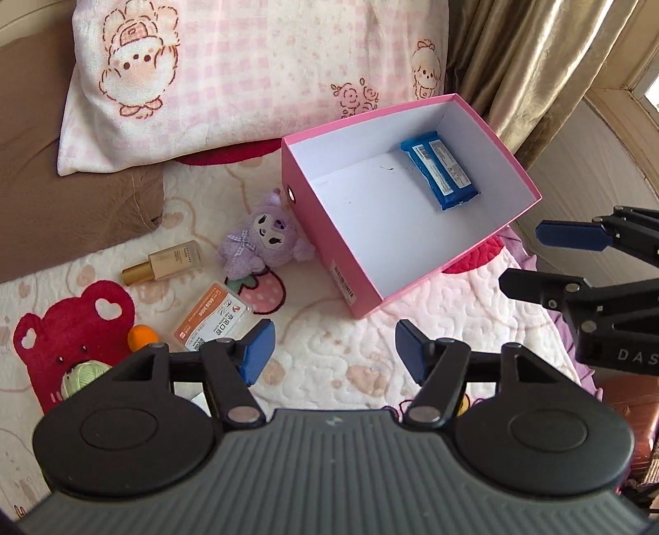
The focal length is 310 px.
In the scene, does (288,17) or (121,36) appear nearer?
(121,36)

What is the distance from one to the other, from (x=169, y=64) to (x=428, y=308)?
426 mm

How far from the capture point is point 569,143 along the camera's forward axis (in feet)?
1.807

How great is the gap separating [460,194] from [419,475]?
44.6cm

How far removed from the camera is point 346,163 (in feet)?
1.415

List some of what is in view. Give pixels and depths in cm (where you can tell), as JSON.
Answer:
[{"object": "pink cardboard box", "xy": [314, 229]}, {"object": "soft purple plush doll", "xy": [263, 243], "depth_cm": 34.5}]

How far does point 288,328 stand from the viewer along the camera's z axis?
0.347 meters

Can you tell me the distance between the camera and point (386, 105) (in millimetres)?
452

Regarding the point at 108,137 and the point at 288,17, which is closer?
the point at 108,137

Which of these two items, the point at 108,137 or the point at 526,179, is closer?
the point at 108,137

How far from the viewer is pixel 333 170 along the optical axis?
0.432m

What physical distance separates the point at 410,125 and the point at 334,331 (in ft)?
1.017

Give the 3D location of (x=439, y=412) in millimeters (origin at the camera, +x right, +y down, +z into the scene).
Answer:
(24, 36, 60)

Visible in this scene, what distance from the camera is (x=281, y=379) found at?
32.3 centimetres

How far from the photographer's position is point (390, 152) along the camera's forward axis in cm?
46.0

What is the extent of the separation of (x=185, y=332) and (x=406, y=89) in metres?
0.482

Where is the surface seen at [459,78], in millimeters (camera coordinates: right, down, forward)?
(286, -395, 569)

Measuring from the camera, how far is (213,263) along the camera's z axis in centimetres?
36.4
